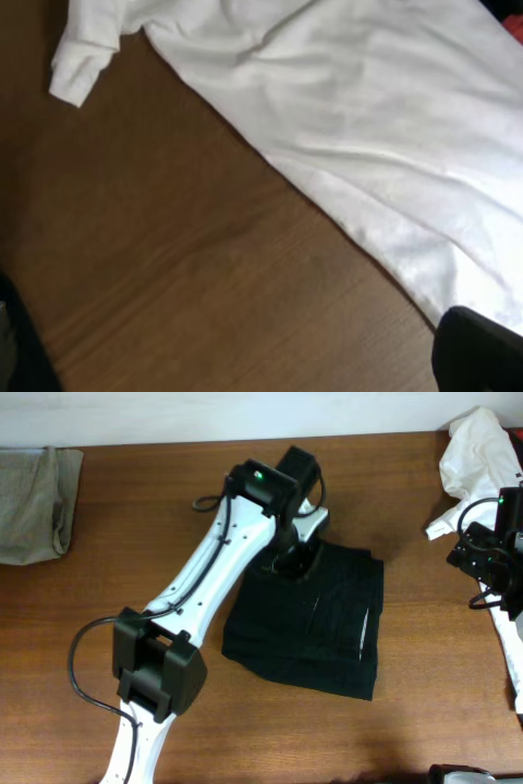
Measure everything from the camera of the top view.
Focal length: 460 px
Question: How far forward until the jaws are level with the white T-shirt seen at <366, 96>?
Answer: 22.1 centimetres

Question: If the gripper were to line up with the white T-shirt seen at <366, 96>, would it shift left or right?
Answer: right

